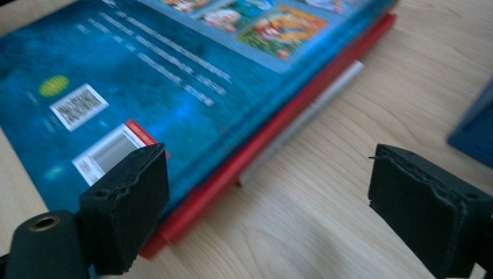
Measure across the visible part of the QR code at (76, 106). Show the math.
Physical size ≈ 2.5 cm
Endpoints: (59, 119), (97, 93)
Size in the image = √((97 - 59)² + (119 - 93)²) = 46 px
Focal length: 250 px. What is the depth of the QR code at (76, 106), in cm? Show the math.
Distance from the camera = focal length · physical size / size in the image = 250 · 2.5 / 46 = 13.6 cm
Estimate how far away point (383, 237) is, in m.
0.138
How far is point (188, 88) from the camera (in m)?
0.147
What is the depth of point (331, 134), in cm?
17.5
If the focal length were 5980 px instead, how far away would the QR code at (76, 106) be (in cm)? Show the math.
Distance from the camera = focal length · physical size / size in the image = 5980 · 2.5 / 46 = 325.0 cm
